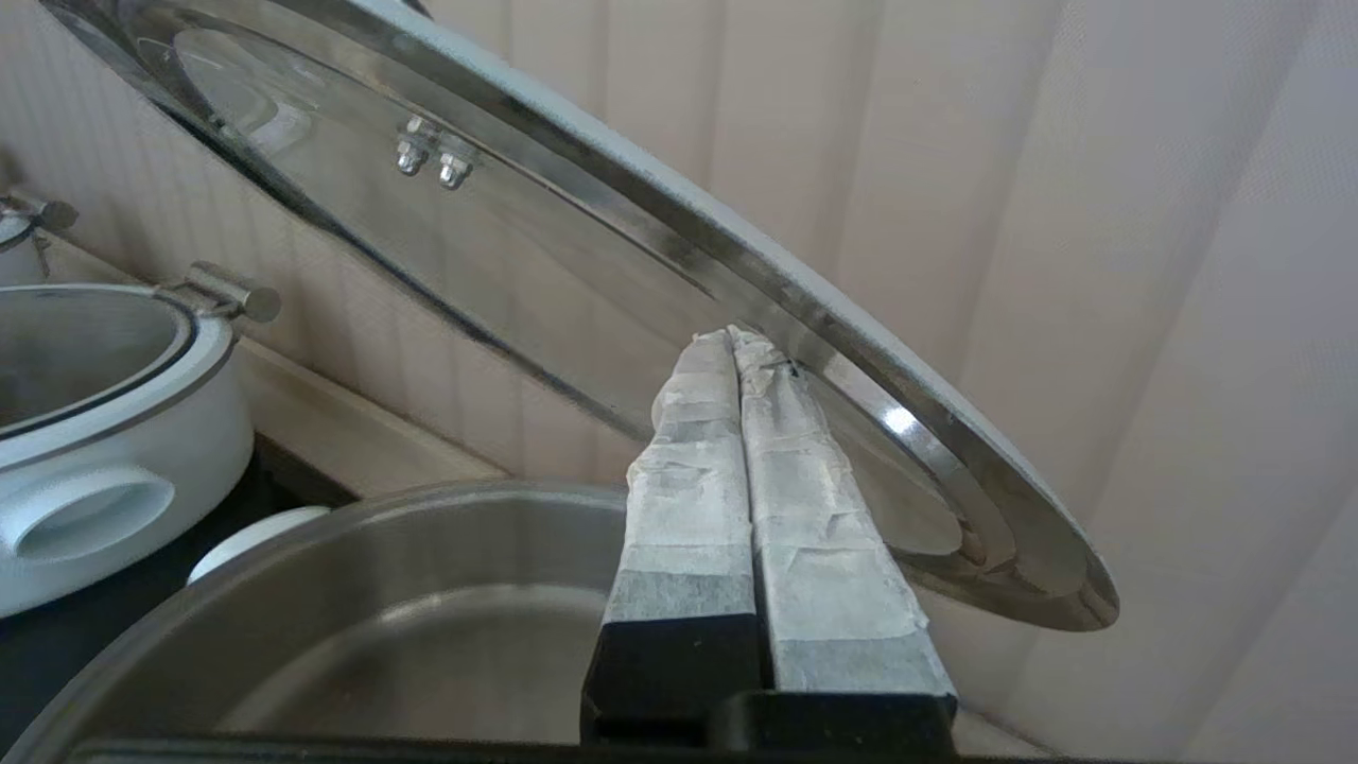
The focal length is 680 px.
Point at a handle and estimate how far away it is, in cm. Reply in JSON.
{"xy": [87, 507], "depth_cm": 42.5}
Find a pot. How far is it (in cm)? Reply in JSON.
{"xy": [398, 624], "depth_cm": 39.6}
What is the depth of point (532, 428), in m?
0.538
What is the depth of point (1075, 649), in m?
0.336
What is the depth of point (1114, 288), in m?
0.273
